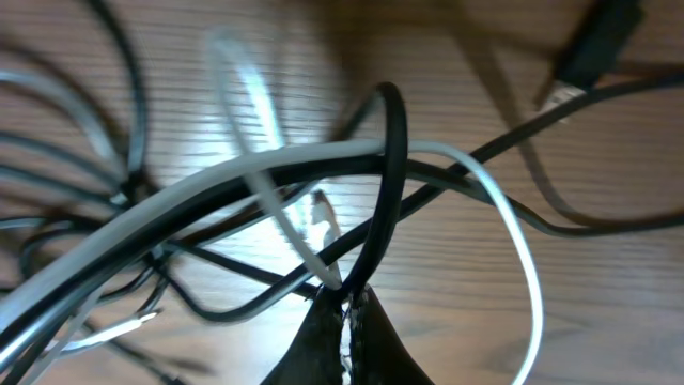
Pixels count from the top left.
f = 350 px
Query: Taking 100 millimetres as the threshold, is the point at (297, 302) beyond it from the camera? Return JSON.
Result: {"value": true}
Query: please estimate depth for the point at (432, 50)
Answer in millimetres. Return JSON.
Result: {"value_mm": 118}
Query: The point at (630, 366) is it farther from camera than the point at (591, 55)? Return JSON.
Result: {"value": true}
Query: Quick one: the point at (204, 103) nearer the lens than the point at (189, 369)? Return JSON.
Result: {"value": true}
